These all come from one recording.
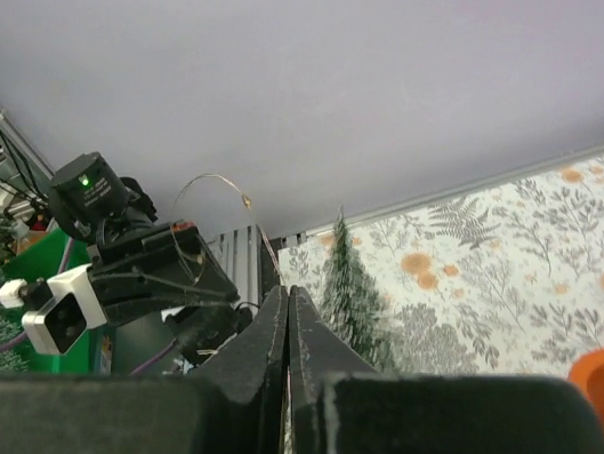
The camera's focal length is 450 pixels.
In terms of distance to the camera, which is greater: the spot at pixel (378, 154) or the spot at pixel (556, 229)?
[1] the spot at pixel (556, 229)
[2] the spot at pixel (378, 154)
2
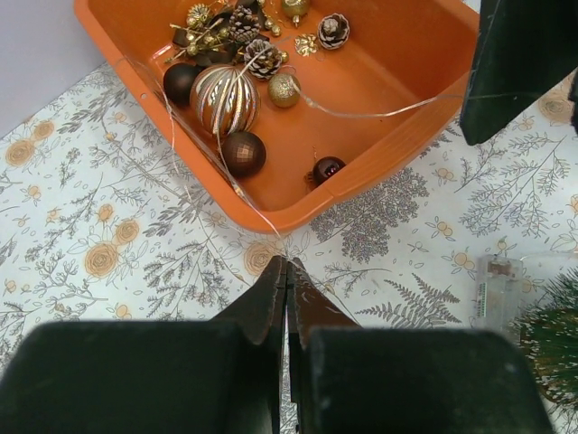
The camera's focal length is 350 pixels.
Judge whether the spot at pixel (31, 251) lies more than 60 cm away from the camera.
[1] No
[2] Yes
1
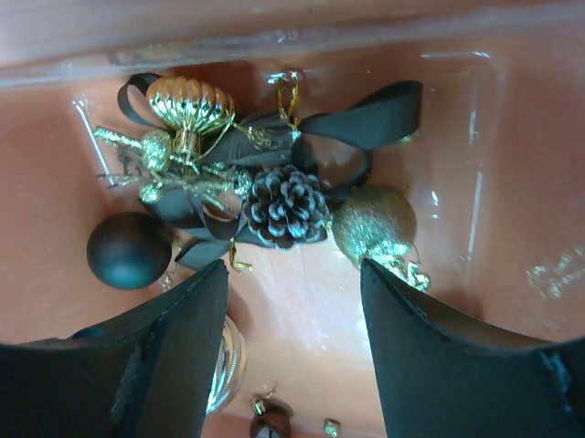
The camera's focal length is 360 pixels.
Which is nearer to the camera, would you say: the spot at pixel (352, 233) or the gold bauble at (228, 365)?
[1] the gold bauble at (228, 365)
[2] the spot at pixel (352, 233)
2
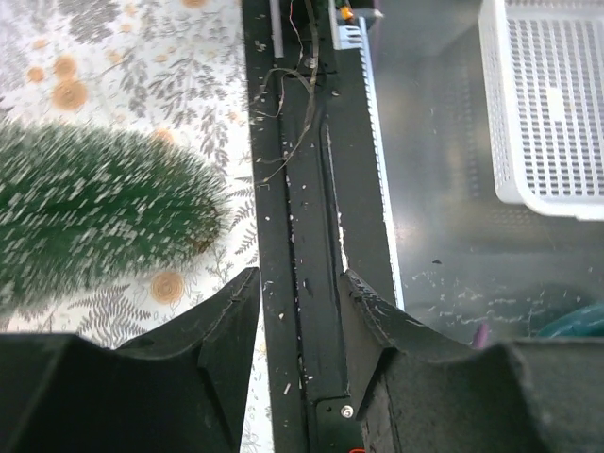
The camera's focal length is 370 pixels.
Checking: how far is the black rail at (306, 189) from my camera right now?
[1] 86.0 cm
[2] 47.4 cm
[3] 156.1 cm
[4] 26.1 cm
2
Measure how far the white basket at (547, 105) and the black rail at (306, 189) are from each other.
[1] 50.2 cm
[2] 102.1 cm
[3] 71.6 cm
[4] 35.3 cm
4
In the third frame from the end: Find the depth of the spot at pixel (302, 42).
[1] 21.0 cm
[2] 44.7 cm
2
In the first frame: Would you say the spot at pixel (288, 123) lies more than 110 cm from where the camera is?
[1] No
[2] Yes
1
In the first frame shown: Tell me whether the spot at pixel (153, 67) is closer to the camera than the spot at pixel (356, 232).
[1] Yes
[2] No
1
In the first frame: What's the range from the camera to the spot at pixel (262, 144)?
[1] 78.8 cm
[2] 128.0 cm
1
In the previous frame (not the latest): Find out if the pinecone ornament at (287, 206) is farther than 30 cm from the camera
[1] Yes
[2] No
2
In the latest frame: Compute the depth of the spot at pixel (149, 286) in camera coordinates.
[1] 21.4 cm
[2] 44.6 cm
2
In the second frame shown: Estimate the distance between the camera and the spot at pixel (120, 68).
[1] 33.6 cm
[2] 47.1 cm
1
